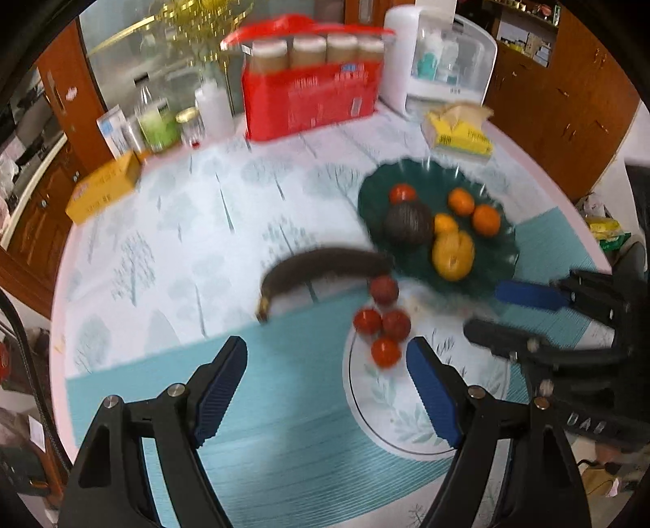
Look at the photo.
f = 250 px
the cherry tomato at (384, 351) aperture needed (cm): 3
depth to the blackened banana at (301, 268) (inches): 10
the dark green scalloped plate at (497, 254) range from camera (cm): 28
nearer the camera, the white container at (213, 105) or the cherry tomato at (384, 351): cherry tomato
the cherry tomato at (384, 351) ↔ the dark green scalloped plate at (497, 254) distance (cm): 22
